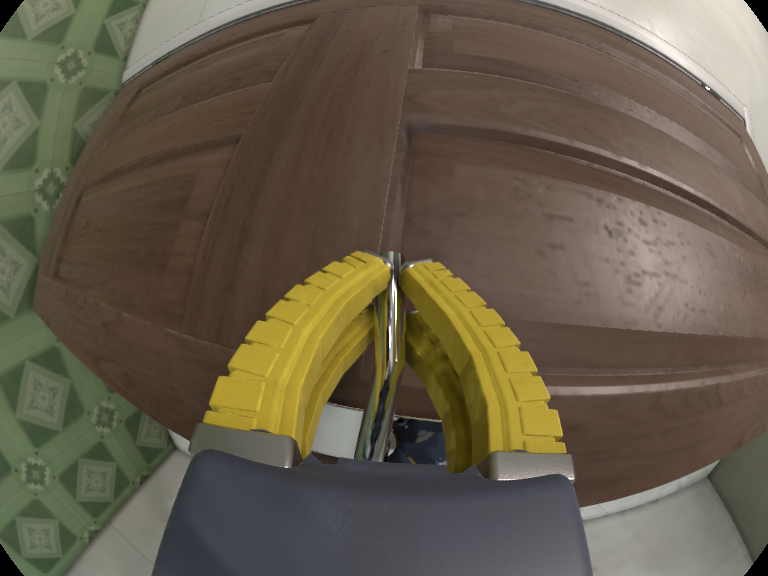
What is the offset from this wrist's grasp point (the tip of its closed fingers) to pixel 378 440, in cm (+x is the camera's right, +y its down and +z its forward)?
(-0.7, 6.9, -2.8)

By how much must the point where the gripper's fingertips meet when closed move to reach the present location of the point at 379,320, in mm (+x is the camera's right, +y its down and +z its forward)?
(-6, 12, -13)

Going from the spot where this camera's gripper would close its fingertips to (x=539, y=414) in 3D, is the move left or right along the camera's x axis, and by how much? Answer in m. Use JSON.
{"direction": "right", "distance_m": 0.040}

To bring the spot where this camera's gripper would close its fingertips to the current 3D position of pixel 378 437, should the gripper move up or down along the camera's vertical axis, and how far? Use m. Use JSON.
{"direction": "down", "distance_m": 0.067}

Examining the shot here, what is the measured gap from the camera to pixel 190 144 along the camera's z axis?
0.917ft

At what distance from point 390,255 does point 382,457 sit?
103 mm

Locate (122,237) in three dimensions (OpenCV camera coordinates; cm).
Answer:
(-37.4, -7.2, 26.8)

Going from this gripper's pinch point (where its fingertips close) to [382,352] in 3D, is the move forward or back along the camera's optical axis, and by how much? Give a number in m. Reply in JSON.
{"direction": "back", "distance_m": 0.019}

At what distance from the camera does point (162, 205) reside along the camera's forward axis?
0.263 meters

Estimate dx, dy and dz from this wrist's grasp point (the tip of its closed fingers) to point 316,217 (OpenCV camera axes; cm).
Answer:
(-6.0, -6.3, 7.4)

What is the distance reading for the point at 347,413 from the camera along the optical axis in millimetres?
180

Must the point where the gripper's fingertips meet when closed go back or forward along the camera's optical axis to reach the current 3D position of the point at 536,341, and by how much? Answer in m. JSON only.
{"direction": "forward", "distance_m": 0.039}

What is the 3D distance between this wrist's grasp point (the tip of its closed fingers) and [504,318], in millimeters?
96

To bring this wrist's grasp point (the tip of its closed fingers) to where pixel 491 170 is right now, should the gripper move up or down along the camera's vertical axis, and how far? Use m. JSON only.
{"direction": "up", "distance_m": 0.107}

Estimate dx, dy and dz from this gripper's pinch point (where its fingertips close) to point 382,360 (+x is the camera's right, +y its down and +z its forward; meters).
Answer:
(-0.005, 0.030, -0.020)

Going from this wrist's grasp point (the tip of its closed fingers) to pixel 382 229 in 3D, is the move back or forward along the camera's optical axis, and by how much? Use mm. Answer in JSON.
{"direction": "forward", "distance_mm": 65}

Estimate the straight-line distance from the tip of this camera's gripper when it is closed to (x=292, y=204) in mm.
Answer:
140

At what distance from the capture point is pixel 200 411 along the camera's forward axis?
19.8 cm
